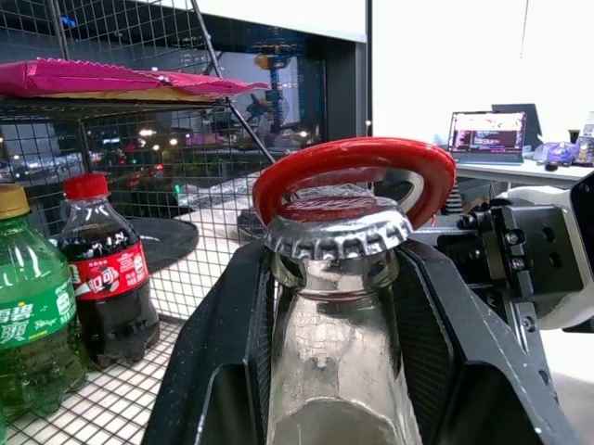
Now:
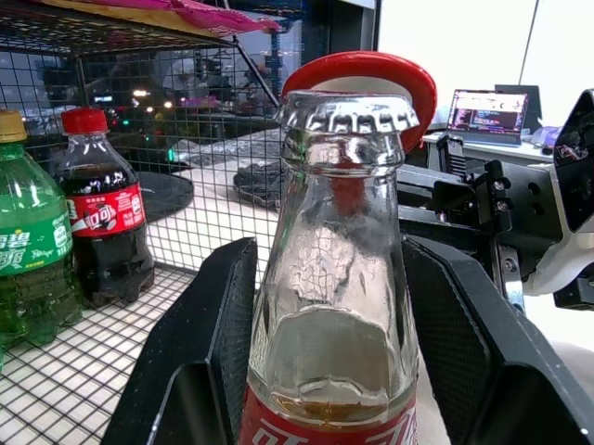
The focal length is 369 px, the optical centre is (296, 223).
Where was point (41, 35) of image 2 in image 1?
[41, 111]
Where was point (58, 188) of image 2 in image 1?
[60, 255]
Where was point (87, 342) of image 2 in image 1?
[93, 409]
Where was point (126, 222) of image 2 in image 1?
[129, 282]
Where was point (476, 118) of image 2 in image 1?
[476, 138]
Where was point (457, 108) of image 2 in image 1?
[456, 130]
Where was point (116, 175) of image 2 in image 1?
[117, 237]
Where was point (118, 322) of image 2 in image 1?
[124, 384]
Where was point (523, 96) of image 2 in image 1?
[521, 115]
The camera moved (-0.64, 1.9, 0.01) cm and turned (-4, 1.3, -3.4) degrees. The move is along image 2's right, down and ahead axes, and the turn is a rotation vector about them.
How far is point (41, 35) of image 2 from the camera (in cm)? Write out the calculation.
Same point in image 1: (41, 111)
Lens distortion: small
Corrected for the turn = (41, 111) rotated by (4, -1.3, 3.4) degrees = (30, 64)
Shift in y = 64 - 35 = 29 px
Pixels from centre = 64 - 223 = -159 px
Depth = (focal length · move down - pixels from centre · move ahead) / shift = (369 · 1.9 - (-159) · 0.01) / 29 = (701.1 - (-1.59)) / 29 = 702.69 / 29 = 24.2 cm
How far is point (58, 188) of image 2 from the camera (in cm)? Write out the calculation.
Same point in image 1: (60, 255)
Lens distortion: small
Corrected for the turn = (60, 255) rotated by (4, -1.3, 3.4) degrees = (48, 215)
Shift in y = 215 - 188 = 27 px
Pixels from centre = 215 - 223 = -8 px
Depth = (focal length · move down - pixels from centre · move ahead) / shift = (369 · 1.9 - (-8) · 0.01) / 27 = (701.1 - (-0.08)) / 27 = 701.18 / 27 = 26.0 cm
